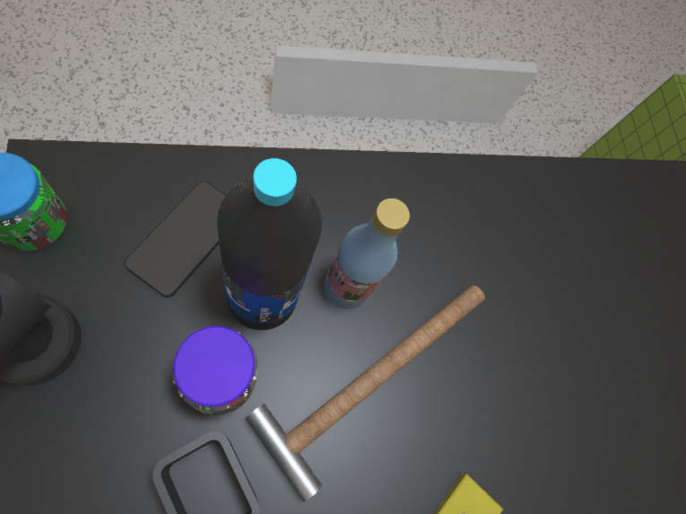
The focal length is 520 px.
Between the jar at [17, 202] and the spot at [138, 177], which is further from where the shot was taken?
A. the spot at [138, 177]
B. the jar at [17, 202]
A.
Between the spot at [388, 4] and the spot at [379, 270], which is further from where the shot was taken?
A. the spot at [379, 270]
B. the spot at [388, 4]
B.
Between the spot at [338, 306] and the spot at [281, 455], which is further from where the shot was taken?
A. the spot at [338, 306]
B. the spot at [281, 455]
A.
